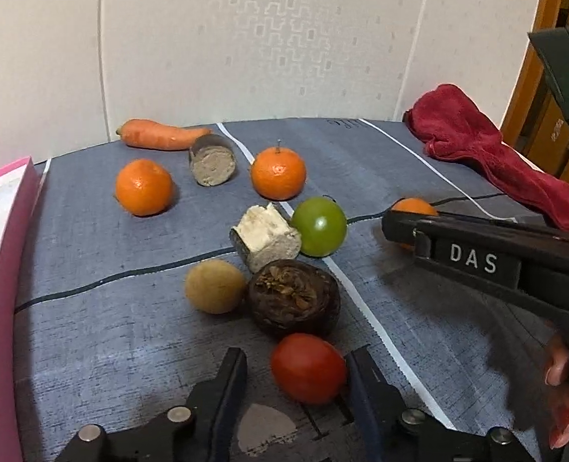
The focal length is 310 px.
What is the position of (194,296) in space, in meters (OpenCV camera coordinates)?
(-0.041, 0.029, 0.133)

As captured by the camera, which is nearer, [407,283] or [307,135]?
[407,283]

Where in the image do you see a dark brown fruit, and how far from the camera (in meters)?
(293, 297), 0.128 meters

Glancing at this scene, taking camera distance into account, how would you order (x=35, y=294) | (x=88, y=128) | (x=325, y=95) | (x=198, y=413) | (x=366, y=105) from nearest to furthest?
(x=198, y=413) → (x=35, y=294) → (x=88, y=128) → (x=325, y=95) → (x=366, y=105)

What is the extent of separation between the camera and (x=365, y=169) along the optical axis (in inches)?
10.69

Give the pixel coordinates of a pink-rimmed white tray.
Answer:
[6, 248]

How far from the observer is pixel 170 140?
26.4cm

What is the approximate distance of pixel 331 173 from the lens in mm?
262

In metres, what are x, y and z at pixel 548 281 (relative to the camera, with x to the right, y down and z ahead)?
(0.073, 0.010, 0.060)

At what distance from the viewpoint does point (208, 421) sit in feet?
0.224

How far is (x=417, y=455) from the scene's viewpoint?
0.053 m

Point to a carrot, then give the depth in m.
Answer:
(163, 134), 0.264 m

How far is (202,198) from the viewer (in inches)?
8.48

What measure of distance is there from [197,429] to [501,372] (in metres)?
0.159

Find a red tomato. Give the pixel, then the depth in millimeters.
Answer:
(307, 367), 103 millimeters

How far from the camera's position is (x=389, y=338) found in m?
0.140

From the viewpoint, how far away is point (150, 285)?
15.0 cm

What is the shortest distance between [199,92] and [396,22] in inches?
11.02

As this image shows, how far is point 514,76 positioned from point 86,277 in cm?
80.1

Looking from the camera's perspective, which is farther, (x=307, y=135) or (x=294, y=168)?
(x=307, y=135)

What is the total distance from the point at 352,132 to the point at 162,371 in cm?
33.4

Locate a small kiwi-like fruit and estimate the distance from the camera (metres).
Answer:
[214,286], 0.131 metres
